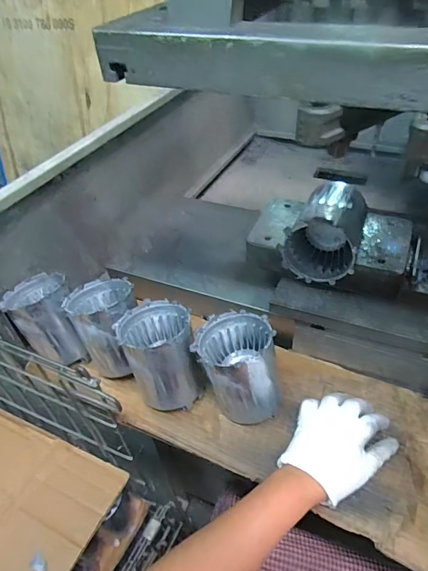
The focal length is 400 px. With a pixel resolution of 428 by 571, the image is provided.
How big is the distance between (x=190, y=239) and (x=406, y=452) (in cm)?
47.8

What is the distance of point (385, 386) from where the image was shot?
0.54 m

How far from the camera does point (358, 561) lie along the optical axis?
1.812ft

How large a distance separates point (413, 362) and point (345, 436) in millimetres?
145

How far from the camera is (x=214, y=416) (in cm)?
52.4

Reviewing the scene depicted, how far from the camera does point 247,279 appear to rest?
0.66 meters

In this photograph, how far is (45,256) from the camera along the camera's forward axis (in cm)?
65.5

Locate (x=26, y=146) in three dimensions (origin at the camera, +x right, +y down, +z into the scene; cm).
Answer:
(-78.1, -57.5, 174.1)

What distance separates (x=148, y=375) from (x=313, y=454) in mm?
221

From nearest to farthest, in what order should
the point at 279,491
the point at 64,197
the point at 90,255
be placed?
the point at 279,491
the point at 64,197
the point at 90,255

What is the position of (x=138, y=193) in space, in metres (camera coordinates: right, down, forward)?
(-0.145, -0.175, 0.792)

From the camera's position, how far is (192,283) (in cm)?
65.5

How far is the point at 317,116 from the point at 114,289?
388mm

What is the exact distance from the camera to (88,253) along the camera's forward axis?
72.8 cm

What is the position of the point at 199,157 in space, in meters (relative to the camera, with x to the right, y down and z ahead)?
(-0.035, -0.308, 0.993)

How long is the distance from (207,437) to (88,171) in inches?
18.46

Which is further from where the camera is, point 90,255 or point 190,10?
point 90,255

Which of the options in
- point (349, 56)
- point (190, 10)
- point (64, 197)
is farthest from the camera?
point (64, 197)

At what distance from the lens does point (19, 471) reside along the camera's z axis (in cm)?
65.2

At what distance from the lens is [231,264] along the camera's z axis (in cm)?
68.8

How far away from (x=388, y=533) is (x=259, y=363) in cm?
22.4

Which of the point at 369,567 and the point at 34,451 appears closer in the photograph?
the point at 369,567
